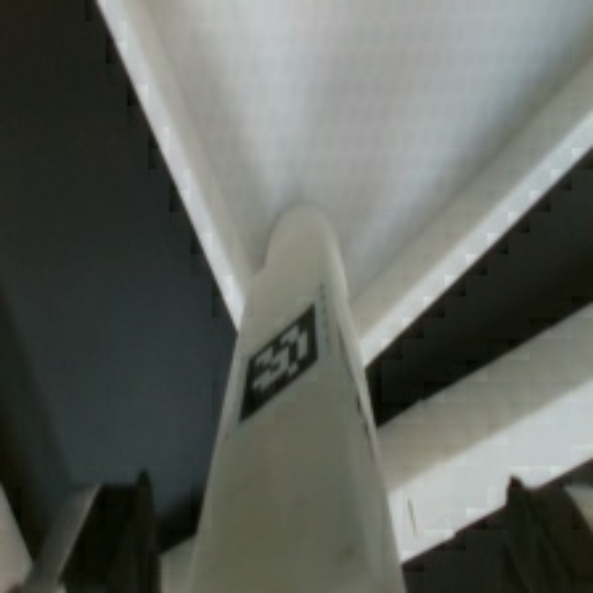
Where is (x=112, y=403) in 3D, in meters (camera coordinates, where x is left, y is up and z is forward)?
(0.091, -0.030, 0.202)

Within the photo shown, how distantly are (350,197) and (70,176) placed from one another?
121 millimetres

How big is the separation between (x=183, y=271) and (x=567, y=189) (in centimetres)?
17.0

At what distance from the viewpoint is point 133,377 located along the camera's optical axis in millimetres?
199

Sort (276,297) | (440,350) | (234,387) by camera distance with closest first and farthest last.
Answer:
(234,387) < (276,297) < (440,350)

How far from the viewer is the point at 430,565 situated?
0.221 meters

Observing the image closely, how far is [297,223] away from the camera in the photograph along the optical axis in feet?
0.566

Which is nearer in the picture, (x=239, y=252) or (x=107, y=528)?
(x=107, y=528)

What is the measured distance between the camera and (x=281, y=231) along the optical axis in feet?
0.577

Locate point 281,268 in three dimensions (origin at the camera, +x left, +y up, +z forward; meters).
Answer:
(0.007, 0.005, 0.151)

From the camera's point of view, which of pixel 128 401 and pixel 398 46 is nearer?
pixel 398 46

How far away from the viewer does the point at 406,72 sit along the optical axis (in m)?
0.171

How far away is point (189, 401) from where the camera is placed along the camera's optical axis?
0.202 m

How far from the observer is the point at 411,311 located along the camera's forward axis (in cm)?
16.1

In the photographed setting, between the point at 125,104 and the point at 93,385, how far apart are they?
0.078 metres

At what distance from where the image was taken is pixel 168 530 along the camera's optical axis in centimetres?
21.6

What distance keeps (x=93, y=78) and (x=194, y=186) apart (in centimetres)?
5.7

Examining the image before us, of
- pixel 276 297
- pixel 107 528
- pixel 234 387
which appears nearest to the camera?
pixel 107 528

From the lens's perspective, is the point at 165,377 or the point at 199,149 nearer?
the point at 199,149

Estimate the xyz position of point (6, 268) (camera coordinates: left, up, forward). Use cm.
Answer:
(13.2, 0.6, 18.8)

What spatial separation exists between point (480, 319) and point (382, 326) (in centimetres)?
6.0

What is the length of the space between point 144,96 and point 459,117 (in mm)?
124

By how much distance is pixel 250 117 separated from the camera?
0.174 metres
